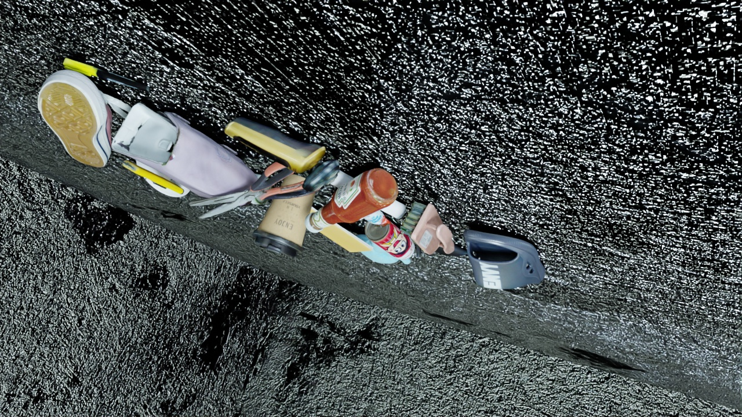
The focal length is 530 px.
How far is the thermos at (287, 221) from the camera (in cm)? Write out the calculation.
Opposite edges: (303, 177), (264, 247)
Physical size parallel to the image plane ≈ 14.4 cm
Size in the image = sqrt((303 - 264)^2 + (247 - 177)^2) = 80 px
Depth = focal length * physical size / size in the image = 530 * 14.4 / 80 = 95.4 cm
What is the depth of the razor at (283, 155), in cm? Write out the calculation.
Opposite edges: (250, 187), (325, 152)
Physical size parallel to the image plane ≈ 11.5 cm
Size in the image = sqrt((325 - 250)^2 + (187 - 152)^2) = 83 px
Depth = focal length * physical size / size in the image = 530 * 11.5 / 83 = 73.4 cm
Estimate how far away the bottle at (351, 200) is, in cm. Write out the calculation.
Opposite edges: (305, 225), (395, 180)
Physical size parallel to the image plane ≈ 15.5 cm
Size in the image = sqrt((395 - 305)^2 + (225 - 180)^2) = 101 px
Depth = focal length * physical size / size in the image = 530 * 15.5 / 101 = 81.3 cm
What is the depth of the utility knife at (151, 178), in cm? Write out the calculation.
Opposite edges: (121, 163), (184, 196)
Physical size parallel to the image plane ≈ 11.6 cm
Size in the image = sqrt((184 - 121)^2 + (196 - 163)^2) = 71 px
Depth = focal length * physical size / size in the image = 530 * 11.6 / 71 = 86.6 cm
